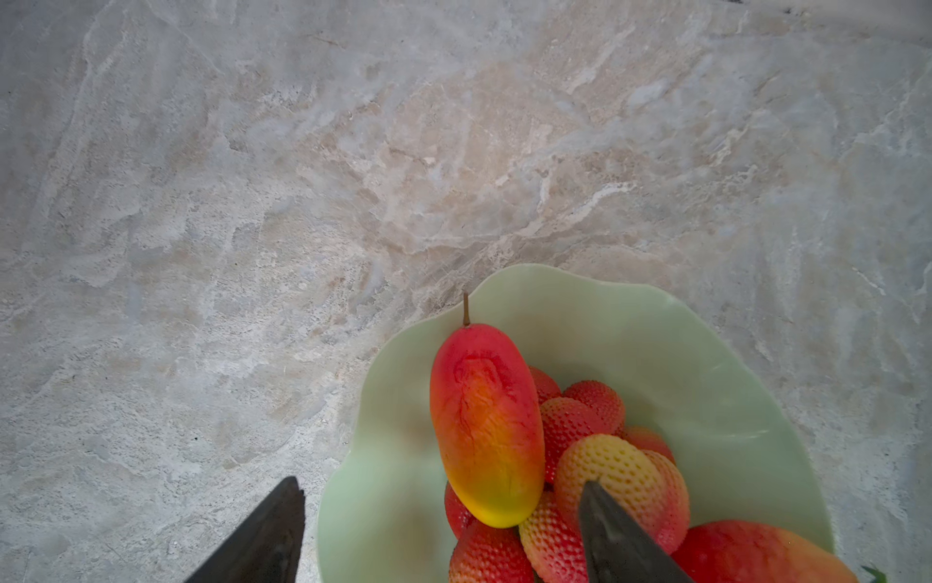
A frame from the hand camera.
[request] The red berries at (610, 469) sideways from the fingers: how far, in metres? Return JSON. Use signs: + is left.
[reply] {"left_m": -0.055}
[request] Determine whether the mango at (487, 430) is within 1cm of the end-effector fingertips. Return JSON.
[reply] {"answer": false}
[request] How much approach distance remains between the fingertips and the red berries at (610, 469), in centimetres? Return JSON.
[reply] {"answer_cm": 1.8}
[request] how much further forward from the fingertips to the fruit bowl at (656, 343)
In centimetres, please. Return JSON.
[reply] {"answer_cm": 8.2}
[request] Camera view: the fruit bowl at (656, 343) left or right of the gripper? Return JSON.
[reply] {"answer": "right"}
